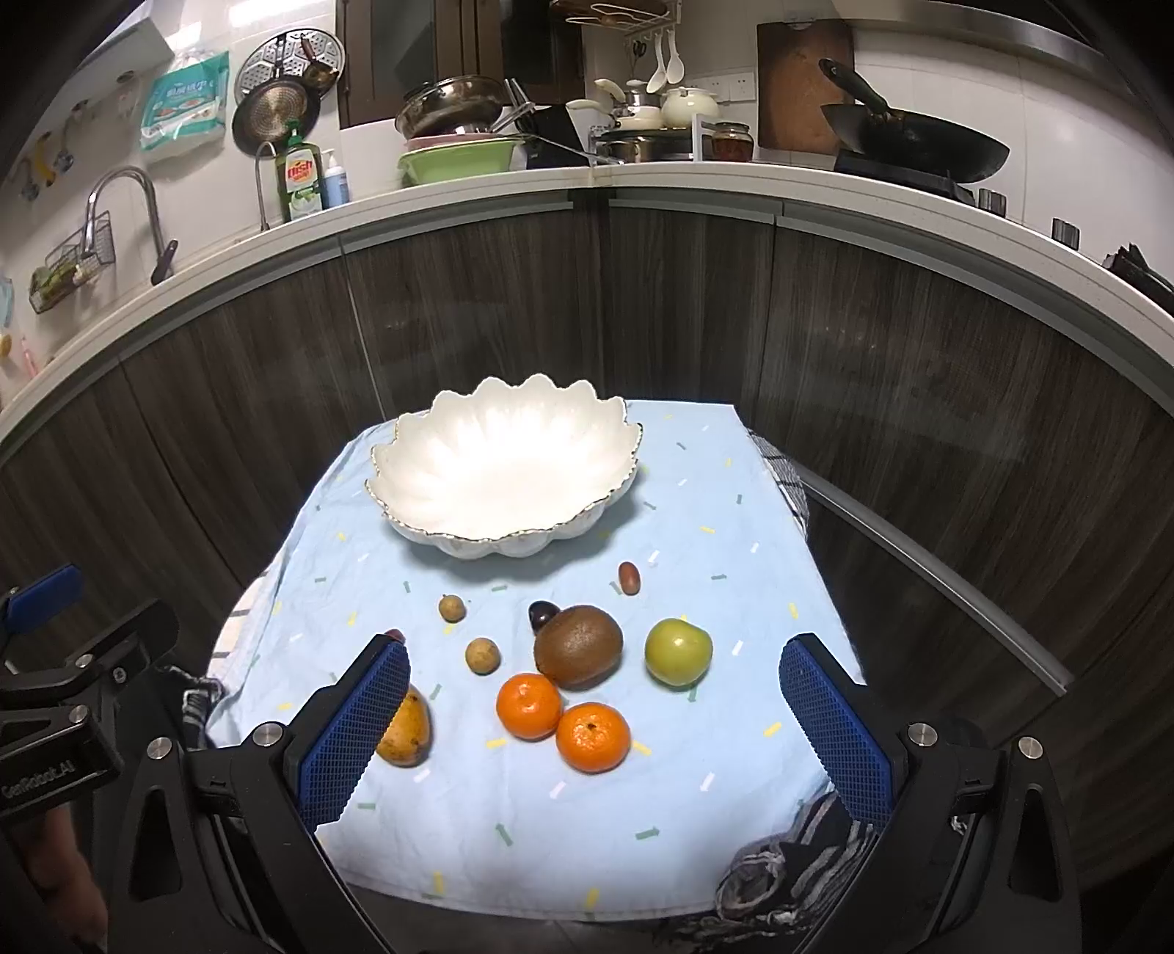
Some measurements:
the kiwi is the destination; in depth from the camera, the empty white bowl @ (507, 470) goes closer
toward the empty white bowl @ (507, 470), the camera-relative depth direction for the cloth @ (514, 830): farther
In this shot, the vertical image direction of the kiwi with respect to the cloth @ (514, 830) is up.
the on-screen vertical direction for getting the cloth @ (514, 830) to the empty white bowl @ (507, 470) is up
